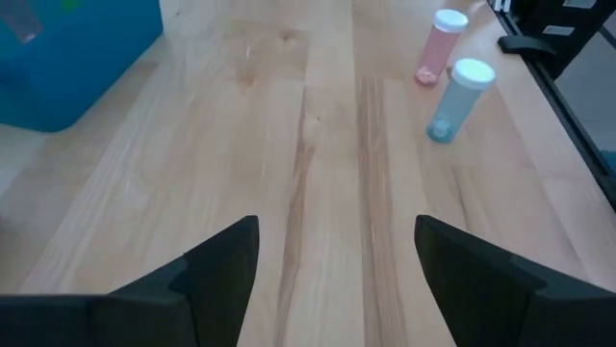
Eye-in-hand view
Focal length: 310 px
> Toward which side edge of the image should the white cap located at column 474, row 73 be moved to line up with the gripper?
left
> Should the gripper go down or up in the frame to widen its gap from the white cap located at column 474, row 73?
down
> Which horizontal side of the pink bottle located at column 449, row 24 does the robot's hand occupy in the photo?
left
